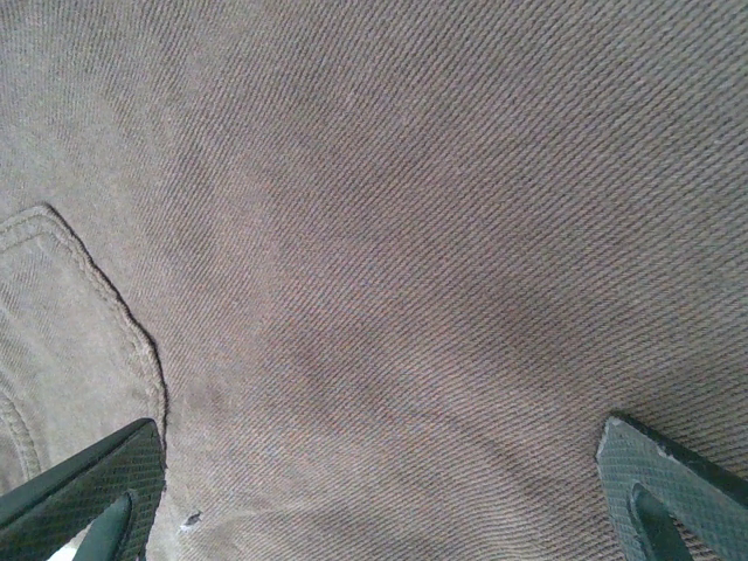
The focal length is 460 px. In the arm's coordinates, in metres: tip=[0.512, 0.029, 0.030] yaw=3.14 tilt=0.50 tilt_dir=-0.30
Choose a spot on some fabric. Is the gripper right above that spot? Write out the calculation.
Fabric: at (409, 239)
Where the gripper would land: (425, 384)
Error right in the image ≈ -0.005 m
Error up in the image ≈ 0.038 m
Image right, in the arm's axes = (cos(yaw), sin(yaw)) = (cos(3.14), sin(3.14)) = (-1.000, 0.002)
Image up, in the arm's axes = (-sin(yaw), cos(yaw)) = (-0.002, -1.000)
Move = error right × image right + error up × image up = -0.005 × (-1.000, 0.002) + 0.038 × (-0.002, -1.000) = (0.005, -0.038) m
Target = tip + move = (0.512, 0.029) + (0.005, -0.038) = (0.517, -0.009) m
Distance to move = √(0.005² + (-0.038)²) = 0.038 m
Lined up (within 0.02 m)? 0.038 ≥ 0.02, so no
